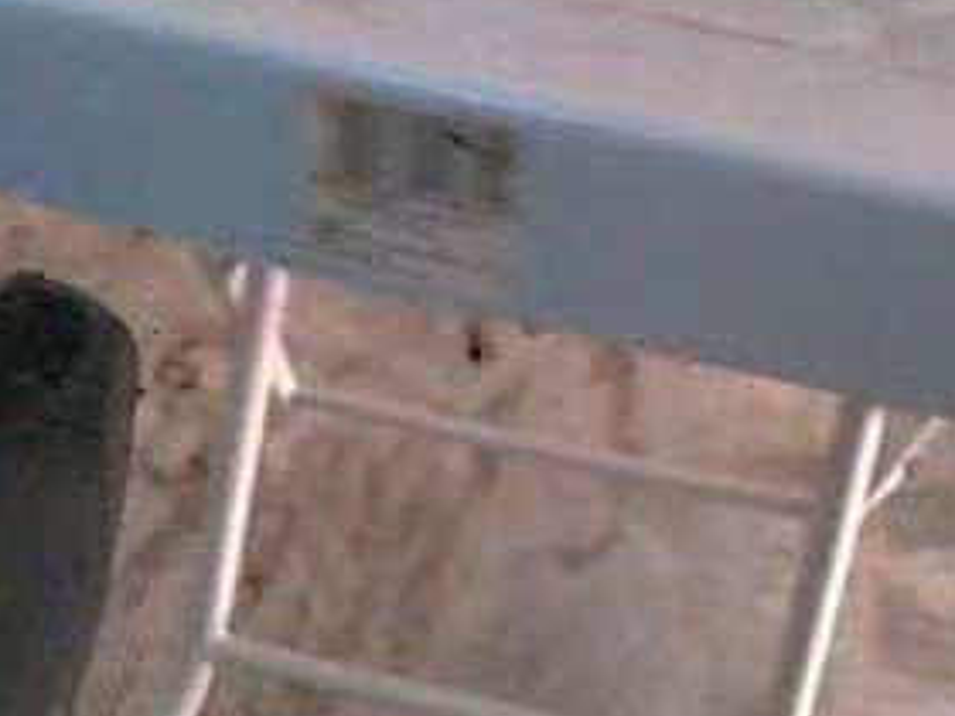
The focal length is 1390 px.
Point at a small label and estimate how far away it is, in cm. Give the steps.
Position in the image: (407, 185)
Opposite edges: (313, 183), (515, 219)
Apparent size = √((515 − 313)² + (219 − 183)²) = 205 px
True size ≈ 3.0 cm
Distance from the camera = focal length × true size / apparent size = 1390 × 3.0 / 205 = 20.3 cm
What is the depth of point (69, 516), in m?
0.084
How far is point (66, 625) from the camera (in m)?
0.085
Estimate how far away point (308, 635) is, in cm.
100.4
